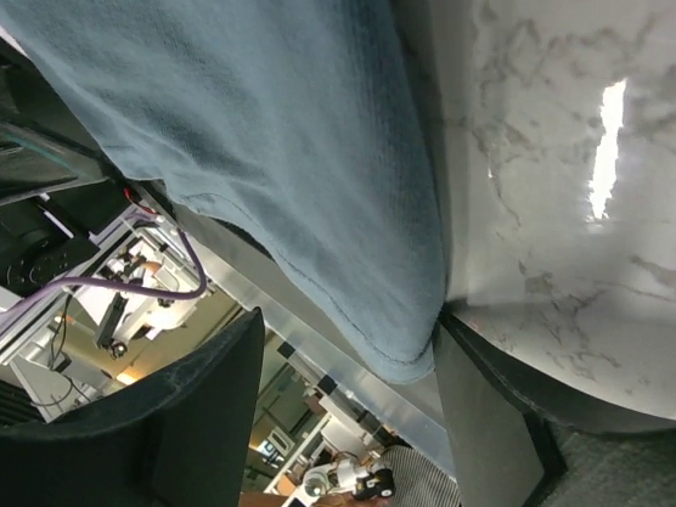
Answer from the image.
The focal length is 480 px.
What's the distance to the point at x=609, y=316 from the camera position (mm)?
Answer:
roughly 83 mm
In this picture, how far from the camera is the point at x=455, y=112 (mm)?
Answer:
roughly 70 mm
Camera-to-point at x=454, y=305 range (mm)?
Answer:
roughly 136 mm
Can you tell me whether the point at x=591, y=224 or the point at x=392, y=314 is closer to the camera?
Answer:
the point at x=591, y=224
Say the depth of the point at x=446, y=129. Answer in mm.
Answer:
roughly 75 mm
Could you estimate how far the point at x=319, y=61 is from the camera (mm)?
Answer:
roughly 70 mm
